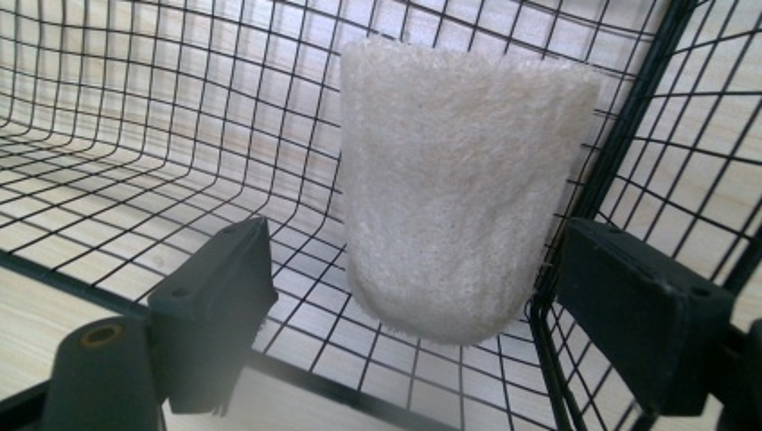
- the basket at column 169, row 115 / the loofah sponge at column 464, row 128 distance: 0.154 m
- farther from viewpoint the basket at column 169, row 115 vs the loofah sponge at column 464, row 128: the basket
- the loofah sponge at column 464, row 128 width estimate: 0.045 m
